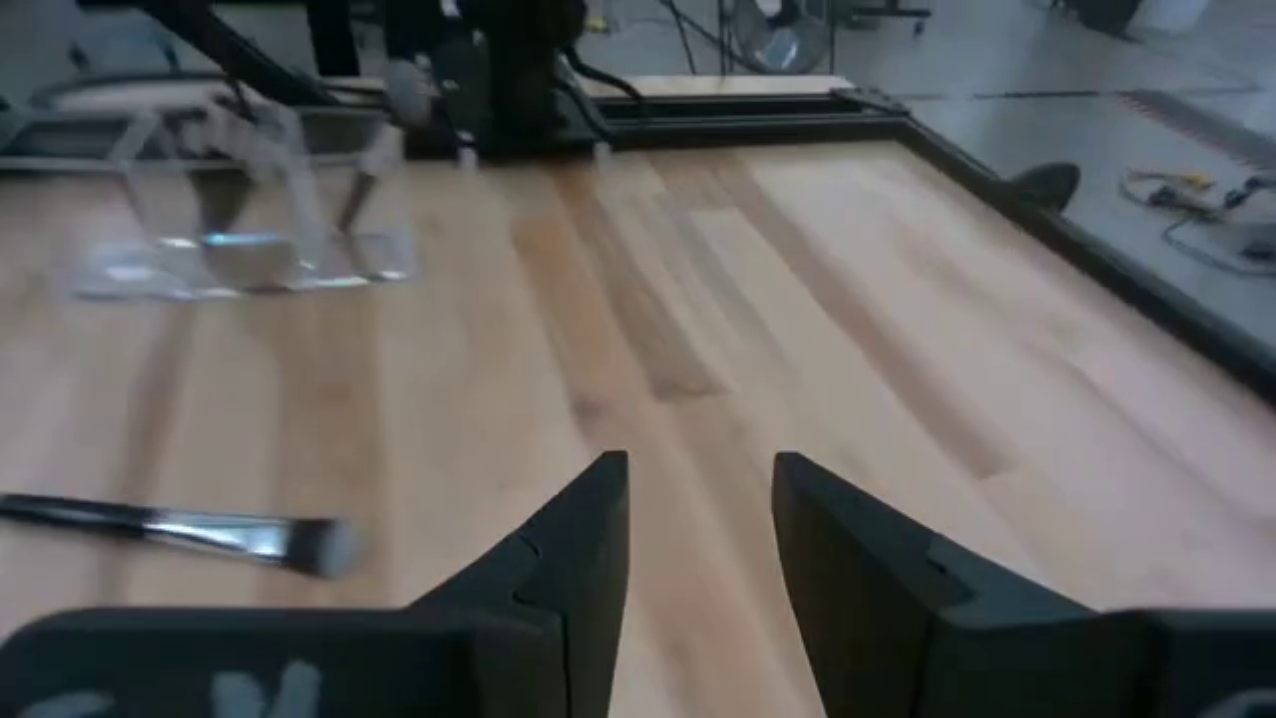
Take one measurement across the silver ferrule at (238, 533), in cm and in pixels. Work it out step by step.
Real span ≈ 5.1 cm
Endpoints: (153, 519), (288, 542)
Span in pixels = √((288 − 153)² + (542 − 519)²) = 137 px
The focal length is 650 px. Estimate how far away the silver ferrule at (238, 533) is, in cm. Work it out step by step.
Depth = focal length × real span ÷ span in pixels = 650 × 5.1 ÷ 137 = 24.2 cm
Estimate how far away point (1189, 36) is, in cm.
430.7
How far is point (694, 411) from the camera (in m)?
0.325
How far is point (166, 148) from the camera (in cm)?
31.2
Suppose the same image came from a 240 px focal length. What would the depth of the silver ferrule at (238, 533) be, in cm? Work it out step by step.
Depth = focal length × real span ÷ span in pixels = 240 × 5.1 ÷ 137 = 8.9 cm
